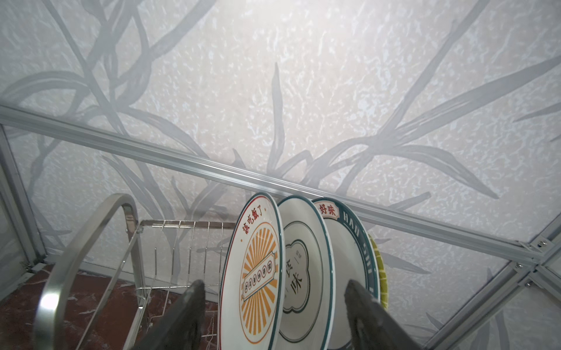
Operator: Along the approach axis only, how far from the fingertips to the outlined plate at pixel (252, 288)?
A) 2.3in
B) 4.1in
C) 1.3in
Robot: B)
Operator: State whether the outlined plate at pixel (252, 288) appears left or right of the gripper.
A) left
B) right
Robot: A)
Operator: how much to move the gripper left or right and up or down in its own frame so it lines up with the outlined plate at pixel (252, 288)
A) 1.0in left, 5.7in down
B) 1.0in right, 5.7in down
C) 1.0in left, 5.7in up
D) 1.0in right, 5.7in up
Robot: A)
